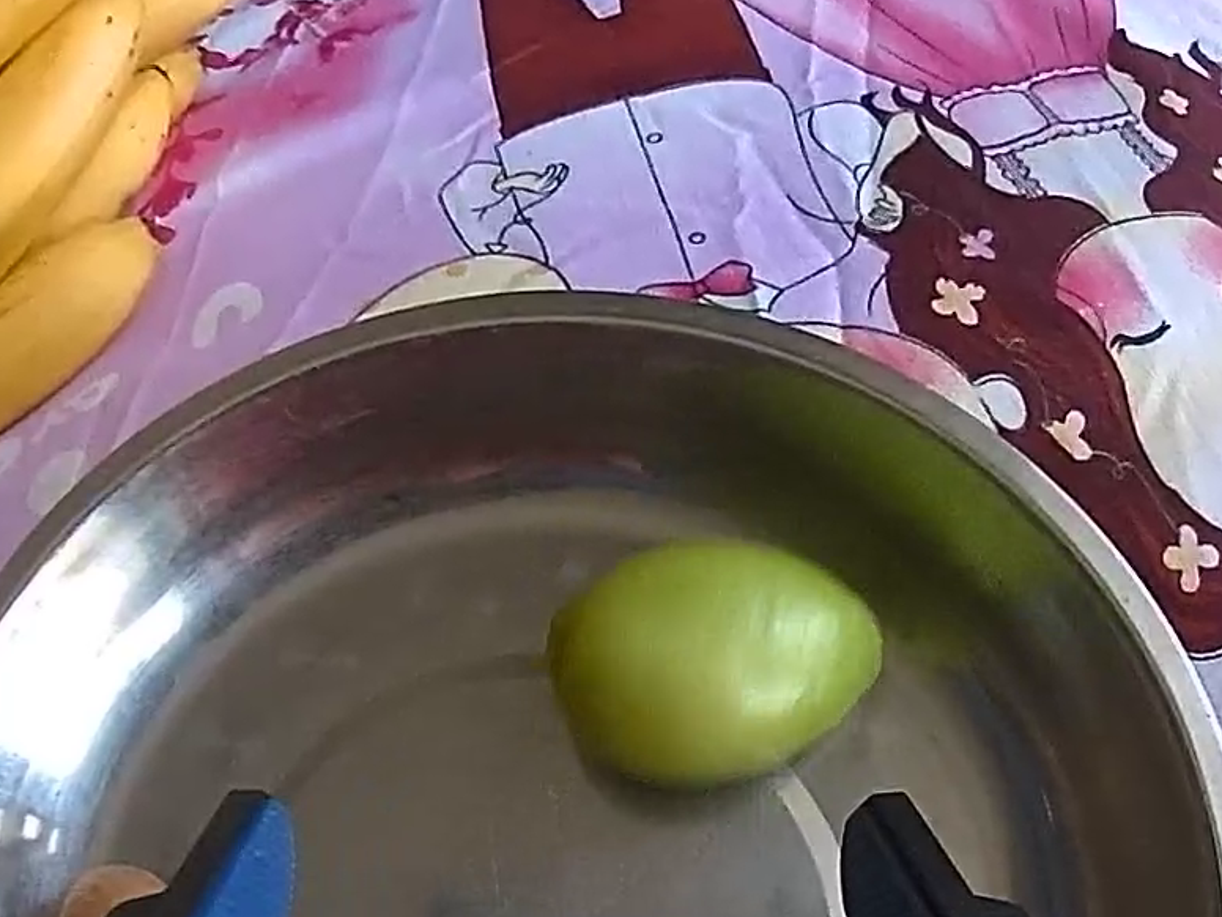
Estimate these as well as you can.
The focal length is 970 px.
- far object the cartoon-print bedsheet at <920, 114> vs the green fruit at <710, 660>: cartoon-print bedsheet
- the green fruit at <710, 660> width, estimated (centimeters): 5.4
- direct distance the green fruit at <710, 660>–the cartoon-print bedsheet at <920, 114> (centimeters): 18.5
